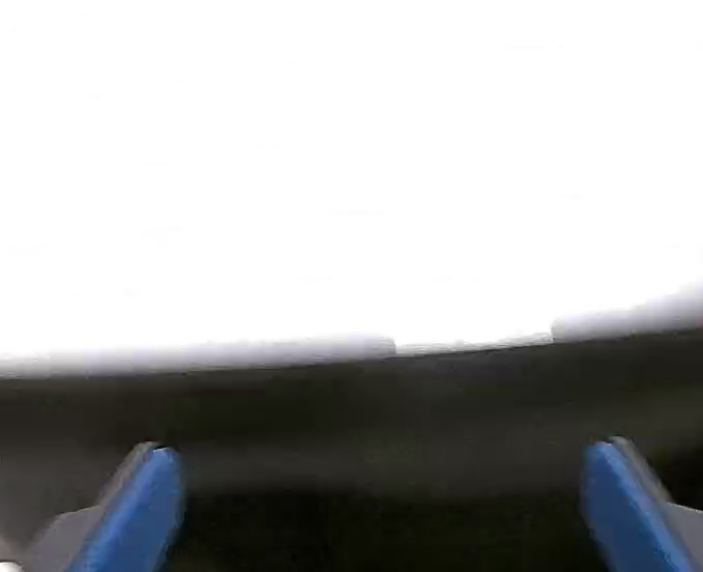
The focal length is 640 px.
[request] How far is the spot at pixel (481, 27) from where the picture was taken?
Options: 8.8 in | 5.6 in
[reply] 8.8 in
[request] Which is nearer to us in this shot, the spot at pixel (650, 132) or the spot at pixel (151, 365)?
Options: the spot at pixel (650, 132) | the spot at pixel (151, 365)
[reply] the spot at pixel (151, 365)
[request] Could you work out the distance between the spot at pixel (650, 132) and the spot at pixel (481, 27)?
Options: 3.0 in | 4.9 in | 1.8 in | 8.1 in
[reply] 3.0 in
